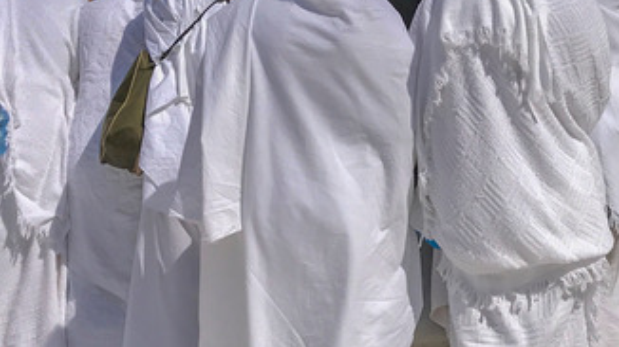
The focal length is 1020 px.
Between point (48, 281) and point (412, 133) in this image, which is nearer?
point (412, 133)

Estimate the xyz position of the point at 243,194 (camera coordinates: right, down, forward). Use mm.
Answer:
(-167, 53, 2666)

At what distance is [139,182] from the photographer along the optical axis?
3.47 metres

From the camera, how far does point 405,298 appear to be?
2.75 metres

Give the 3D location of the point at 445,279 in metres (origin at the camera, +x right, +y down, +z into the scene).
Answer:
(0.37, 0.29, 2.75)

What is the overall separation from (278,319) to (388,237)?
36 cm

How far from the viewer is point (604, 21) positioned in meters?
2.89

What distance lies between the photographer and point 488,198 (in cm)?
259

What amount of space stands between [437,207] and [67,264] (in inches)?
58.9

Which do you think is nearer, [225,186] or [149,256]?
[225,186]

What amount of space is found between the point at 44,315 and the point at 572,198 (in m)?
1.89

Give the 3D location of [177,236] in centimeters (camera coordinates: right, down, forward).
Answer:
(-42, 20, 329)

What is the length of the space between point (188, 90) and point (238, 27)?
62 centimetres

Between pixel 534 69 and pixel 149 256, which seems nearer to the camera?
pixel 534 69

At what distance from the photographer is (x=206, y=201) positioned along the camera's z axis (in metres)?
2.64

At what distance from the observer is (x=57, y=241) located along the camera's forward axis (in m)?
3.56

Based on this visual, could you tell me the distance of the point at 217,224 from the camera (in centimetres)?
264

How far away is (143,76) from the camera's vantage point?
324cm

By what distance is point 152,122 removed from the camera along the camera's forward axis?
3186mm

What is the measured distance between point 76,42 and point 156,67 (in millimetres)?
519

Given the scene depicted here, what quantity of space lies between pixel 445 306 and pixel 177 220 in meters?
0.91
